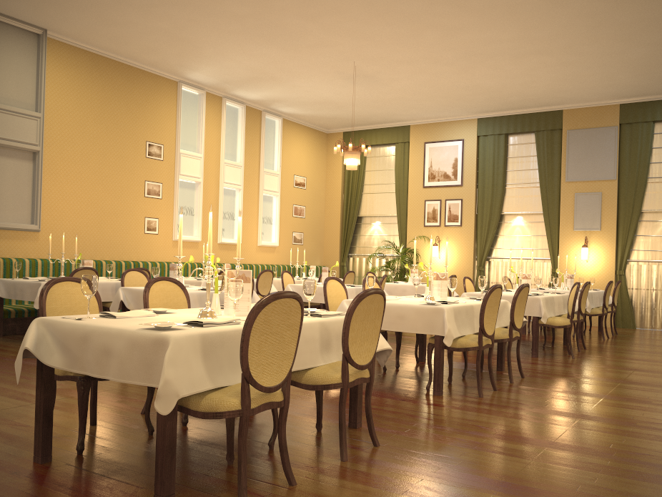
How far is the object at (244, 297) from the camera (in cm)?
378.4
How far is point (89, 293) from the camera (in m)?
3.316
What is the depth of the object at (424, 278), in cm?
637.0
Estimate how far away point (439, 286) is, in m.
6.293
